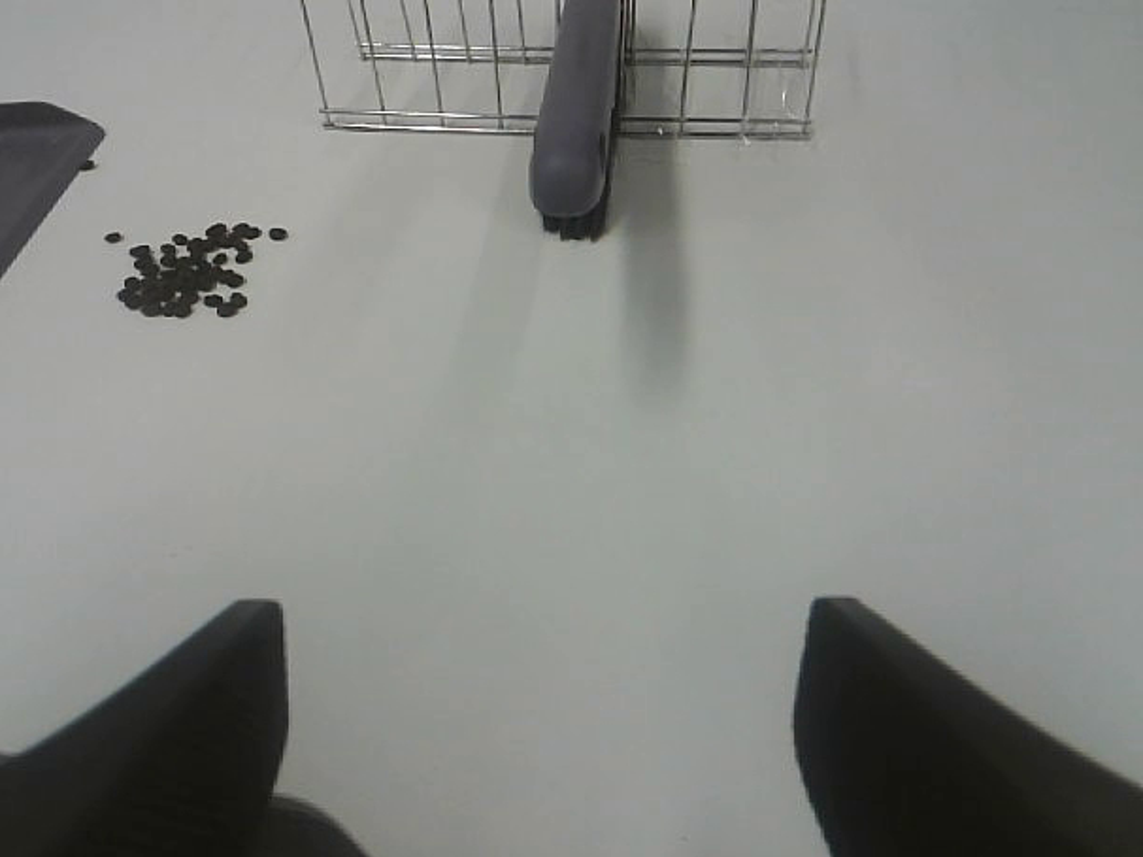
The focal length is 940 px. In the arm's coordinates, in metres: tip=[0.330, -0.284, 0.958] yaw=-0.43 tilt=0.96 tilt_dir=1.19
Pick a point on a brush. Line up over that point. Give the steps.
Brush: at (576, 123)
Where the gripper would land: below the image
Gap right in the image ≈ 0.010 m
Gap up in the image ≈ 0.249 m
Image right, in the arm's axes = (cos(yaw), sin(yaw)) = (cos(-0.43), sin(-0.43)) = (0.909, -0.417)
Image up, in the arm's axes = (-sin(yaw), cos(yaw)) = (0.417, 0.909)
Move = gap right × image right + gap up × image up = 0.010 × (0.909, -0.417) + 0.249 × (0.417, 0.909) = (0.113, 0.222) m
New position = tip + move = (0.330, -0.284) + (0.113, 0.222) = (0.443, -0.062) m
Length of the move = √(0.113² + 0.222²) = 0.249 m
Lined up to begin with (within 0.02 m)? 0.249 ≥ 0.02, so no
